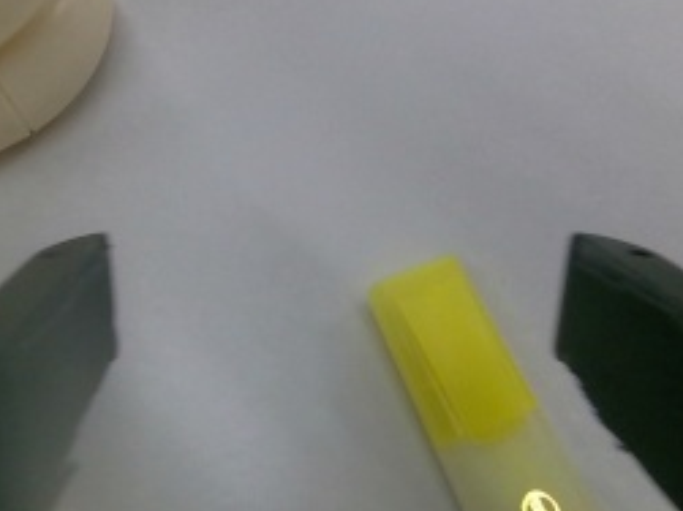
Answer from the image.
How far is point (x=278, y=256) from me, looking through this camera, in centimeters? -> 15.7 centimeters.
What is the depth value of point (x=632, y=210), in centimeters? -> 16.8 centimeters.
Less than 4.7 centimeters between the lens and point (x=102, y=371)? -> No.
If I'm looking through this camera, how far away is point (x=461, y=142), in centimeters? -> 17.3 centimeters.
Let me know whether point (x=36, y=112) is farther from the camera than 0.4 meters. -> No.
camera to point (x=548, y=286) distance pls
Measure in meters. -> 0.158 meters.
